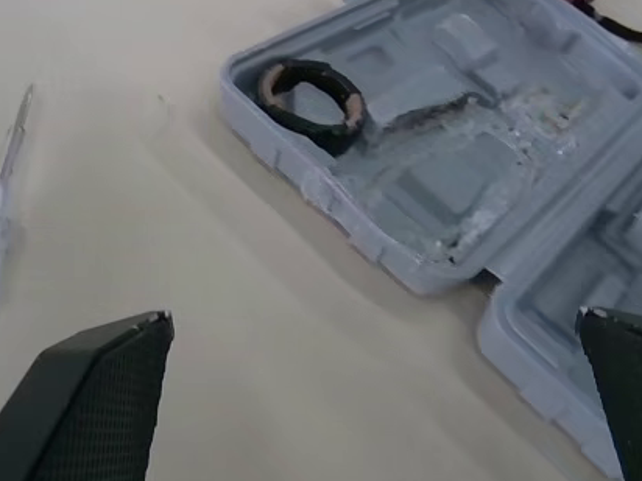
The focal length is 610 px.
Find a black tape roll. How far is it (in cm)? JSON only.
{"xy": [285, 75], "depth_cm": 23.3}
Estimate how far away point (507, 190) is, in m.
0.245
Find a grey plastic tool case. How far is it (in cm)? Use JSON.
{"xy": [516, 154], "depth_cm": 26.1}
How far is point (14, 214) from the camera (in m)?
0.190
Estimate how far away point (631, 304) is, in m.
0.228
